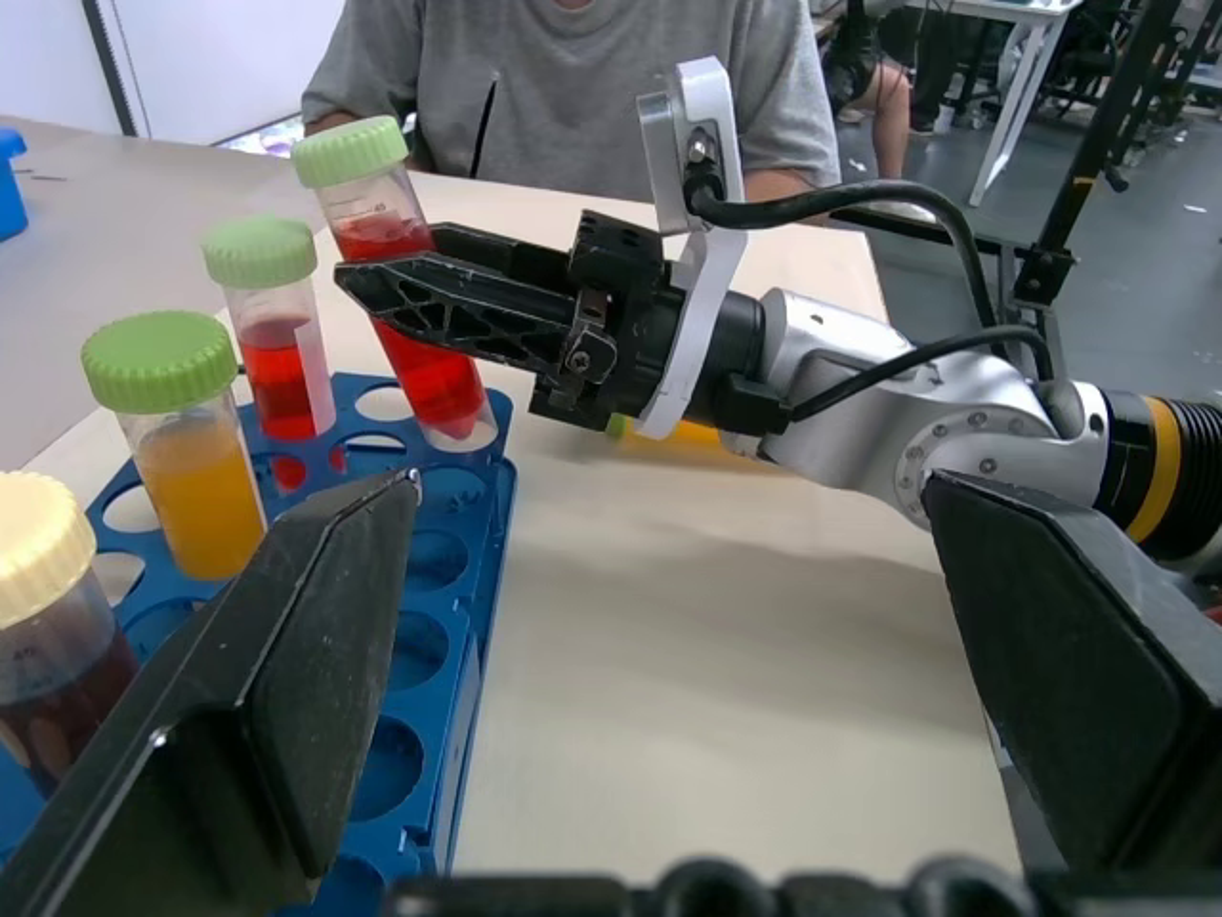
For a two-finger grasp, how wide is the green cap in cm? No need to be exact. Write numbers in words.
three centimetres

